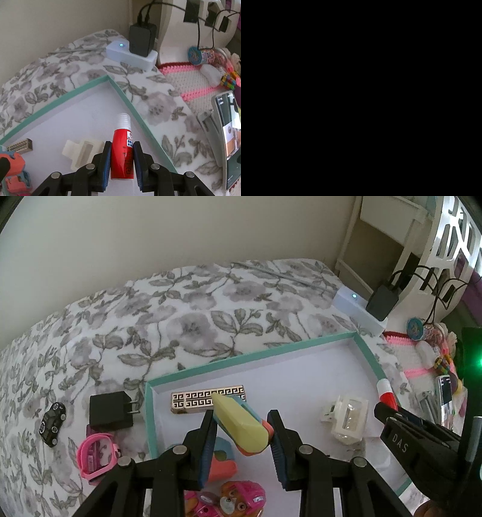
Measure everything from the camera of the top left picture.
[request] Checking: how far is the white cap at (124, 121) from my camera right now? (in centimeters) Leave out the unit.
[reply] 12.0
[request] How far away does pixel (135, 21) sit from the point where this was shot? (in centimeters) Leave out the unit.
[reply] 40.2
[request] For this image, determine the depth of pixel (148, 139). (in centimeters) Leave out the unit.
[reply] 15.2
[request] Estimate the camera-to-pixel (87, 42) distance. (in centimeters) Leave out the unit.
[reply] 33.6
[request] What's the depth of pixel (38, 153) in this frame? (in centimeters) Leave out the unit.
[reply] 14.8
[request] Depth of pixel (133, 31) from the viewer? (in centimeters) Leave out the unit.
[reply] 18.9
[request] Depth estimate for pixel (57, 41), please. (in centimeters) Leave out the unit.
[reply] 35.6
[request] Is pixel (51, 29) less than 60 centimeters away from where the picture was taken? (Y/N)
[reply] Y.
